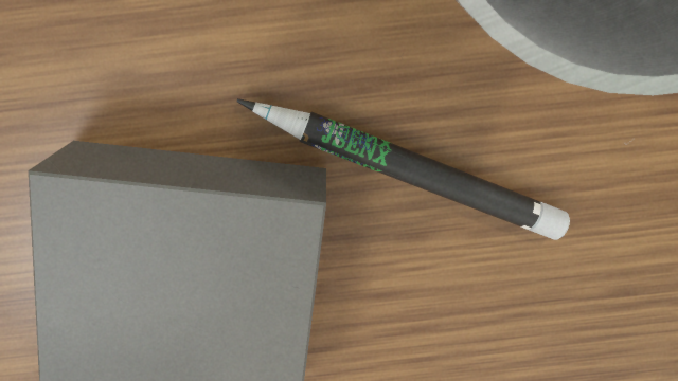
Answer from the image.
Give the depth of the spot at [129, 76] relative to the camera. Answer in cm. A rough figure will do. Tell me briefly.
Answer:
Around 20 cm.
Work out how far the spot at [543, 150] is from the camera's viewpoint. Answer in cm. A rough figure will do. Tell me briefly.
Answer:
Estimated at 22 cm.
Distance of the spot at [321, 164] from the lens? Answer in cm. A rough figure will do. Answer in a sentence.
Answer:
The spot at [321, 164] sits about 22 cm away.
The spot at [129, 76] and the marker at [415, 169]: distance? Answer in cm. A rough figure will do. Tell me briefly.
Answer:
Roughly 10 cm in a straight line.
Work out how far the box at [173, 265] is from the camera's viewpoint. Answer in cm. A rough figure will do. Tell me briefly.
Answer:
Looks like 19 cm.
